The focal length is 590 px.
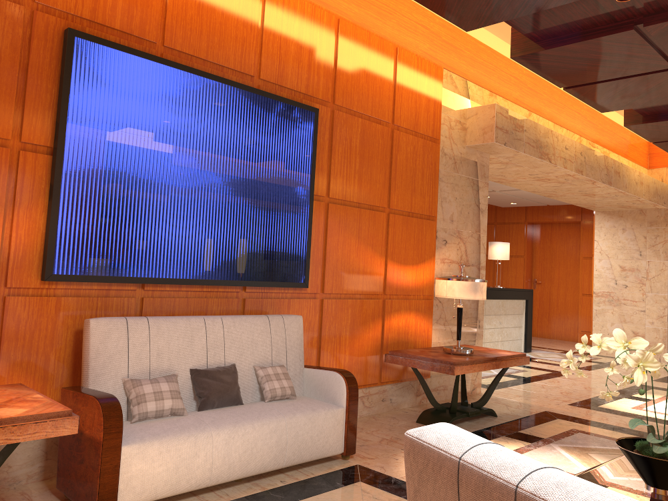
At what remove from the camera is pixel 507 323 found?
10.4m

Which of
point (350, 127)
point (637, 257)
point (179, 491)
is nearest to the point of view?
point (179, 491)

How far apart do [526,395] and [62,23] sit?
19.2 ft

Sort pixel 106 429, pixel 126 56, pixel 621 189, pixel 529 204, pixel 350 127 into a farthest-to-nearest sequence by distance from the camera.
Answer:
pixel 529 204, pixel 621 189, pixel 350 127, pixel 126 56, pixel 106 429

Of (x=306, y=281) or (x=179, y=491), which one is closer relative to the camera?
(x=179, y=491)

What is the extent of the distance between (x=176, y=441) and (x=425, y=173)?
12.2ft

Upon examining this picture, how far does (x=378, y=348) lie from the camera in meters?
5.41

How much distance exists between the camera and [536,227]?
1411 centimetres

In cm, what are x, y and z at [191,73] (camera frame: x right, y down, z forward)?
(-95, -119, 392)

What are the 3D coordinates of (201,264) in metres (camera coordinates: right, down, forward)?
(-0.90, 0.09, 4.01)

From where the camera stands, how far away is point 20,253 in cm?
325

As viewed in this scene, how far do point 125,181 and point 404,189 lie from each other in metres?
2.83

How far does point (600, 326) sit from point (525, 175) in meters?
4.79

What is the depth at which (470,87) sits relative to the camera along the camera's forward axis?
6557mm

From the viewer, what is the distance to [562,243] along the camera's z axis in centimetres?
1366

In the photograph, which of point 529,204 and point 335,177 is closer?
point 335,177

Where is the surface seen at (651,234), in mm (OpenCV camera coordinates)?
(5800, -294, 10777)

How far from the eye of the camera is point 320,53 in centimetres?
484

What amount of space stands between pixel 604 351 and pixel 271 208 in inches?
358

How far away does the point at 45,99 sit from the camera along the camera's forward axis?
3.32 metres

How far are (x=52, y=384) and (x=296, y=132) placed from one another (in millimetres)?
2447

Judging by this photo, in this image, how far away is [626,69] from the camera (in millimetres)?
5374

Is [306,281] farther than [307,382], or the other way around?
[306,281]
